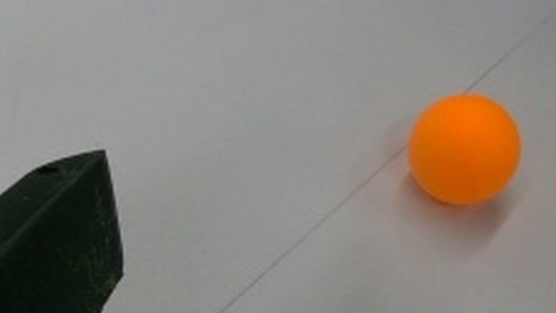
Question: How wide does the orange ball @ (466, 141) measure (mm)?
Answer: Approximately 38 millimetres.

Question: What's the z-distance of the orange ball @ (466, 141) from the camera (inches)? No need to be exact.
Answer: Somewhere near 7 inches.

